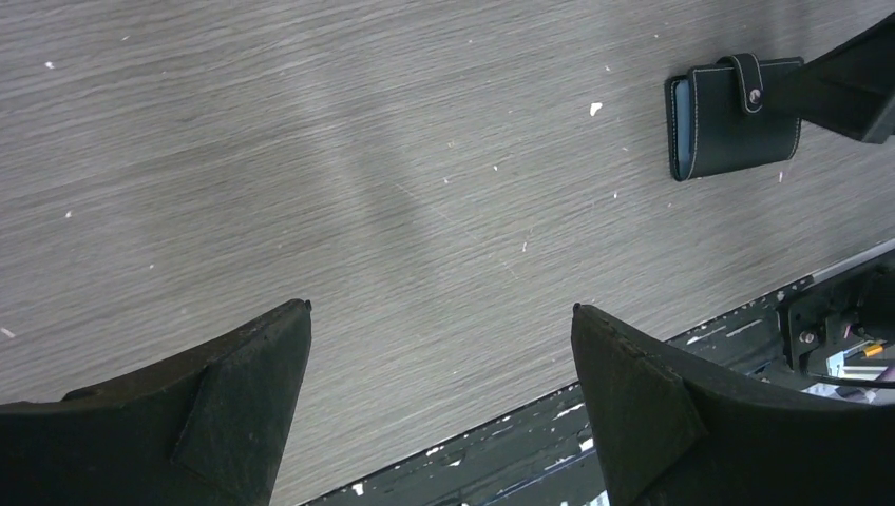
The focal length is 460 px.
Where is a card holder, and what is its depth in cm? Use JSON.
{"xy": [731, 136], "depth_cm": 32.6}
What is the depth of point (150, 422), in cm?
6.9
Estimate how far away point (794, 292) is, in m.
0.397
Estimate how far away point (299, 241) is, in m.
0.270
